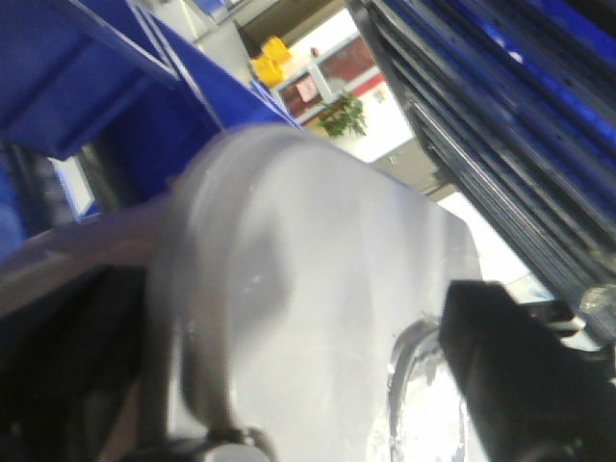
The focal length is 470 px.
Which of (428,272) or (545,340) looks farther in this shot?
(428,272)

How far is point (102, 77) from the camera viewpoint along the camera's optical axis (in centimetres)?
51.2

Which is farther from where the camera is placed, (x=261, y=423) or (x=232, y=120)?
(x=232, y=120)

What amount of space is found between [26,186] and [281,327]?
1.634 ft

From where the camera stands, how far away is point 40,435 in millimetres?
74

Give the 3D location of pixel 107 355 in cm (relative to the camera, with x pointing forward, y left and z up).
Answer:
(8.7, 3.4, -2.7)

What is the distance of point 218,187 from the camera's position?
11.0 cm

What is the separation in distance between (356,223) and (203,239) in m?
0.062

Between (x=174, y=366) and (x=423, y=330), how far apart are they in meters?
0.103

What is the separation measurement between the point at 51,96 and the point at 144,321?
0.474 meters

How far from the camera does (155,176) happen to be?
0.631 metres

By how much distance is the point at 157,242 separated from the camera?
11.0cm

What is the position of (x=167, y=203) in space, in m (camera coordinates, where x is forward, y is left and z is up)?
(0.114, 0.031, 0.001)

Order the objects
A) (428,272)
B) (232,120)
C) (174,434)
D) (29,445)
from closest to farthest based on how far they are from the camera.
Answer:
(29,445) < (174,434) < (428,272) < (232,120)

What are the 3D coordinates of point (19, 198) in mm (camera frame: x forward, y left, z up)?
(513, 295, 11)

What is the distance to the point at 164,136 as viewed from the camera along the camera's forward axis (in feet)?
1.990

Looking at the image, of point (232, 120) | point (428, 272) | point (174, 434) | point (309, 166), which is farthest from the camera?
point (232, 120)

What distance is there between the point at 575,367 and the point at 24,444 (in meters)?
0.088

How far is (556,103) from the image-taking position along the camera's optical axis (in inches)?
23.55

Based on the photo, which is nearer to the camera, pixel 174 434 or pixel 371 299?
pixel 174 434

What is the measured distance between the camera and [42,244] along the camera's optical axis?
15.9 cm

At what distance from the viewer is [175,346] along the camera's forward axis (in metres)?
0.102

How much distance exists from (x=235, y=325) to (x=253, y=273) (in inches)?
0.49
